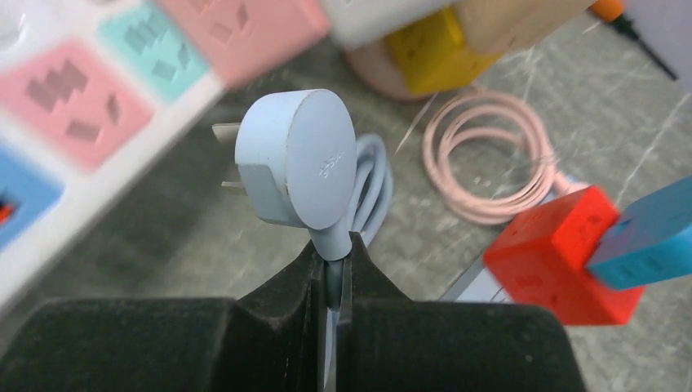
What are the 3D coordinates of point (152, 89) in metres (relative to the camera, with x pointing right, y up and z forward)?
(-0.077, 0.040, 0.134)

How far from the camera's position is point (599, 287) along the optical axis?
0.183 m

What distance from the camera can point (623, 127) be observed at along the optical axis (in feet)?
1.272

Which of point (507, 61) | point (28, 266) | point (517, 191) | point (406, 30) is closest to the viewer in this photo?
point (28, 266)

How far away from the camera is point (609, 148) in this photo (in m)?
0.368

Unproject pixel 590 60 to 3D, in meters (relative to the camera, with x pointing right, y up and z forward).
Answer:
(0.277, 0.156, 0.407)

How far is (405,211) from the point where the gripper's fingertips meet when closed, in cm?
12.0

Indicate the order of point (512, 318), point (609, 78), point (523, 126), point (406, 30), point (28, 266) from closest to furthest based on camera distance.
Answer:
point (512, 318), point (28, 266), point (406, 30), point (523, 126), point (609, 78)

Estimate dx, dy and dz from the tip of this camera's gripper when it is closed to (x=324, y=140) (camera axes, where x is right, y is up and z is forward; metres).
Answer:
(-0.002, 0.033, -0.053)

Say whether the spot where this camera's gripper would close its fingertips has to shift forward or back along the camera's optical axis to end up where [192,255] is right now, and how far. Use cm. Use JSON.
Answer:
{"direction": "forward", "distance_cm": 5.3}

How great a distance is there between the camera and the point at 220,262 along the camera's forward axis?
0.678 feet

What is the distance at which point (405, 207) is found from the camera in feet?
0.858

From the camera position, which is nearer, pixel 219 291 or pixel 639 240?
pixel 639 240

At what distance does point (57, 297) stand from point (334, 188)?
17.0cm

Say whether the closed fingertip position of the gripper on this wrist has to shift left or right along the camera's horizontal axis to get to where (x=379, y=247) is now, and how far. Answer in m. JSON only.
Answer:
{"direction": "right", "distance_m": 0.024}

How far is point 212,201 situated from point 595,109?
1.307 feet

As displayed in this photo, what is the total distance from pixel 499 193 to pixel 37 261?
0.291 metres

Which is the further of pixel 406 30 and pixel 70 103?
pixel 406 30

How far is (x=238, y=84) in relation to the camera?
0.159m

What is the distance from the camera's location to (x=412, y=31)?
23.6 cm

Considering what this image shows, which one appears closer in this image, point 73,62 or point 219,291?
point 73,62

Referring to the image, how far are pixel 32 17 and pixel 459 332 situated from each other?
150mm

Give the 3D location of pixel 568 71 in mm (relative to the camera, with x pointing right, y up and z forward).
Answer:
(237, 135, 385)

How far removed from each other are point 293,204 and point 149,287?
0.149 meters

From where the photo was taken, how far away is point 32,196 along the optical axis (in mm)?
100

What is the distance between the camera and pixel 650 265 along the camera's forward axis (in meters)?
0.155

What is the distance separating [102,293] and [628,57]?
585mm
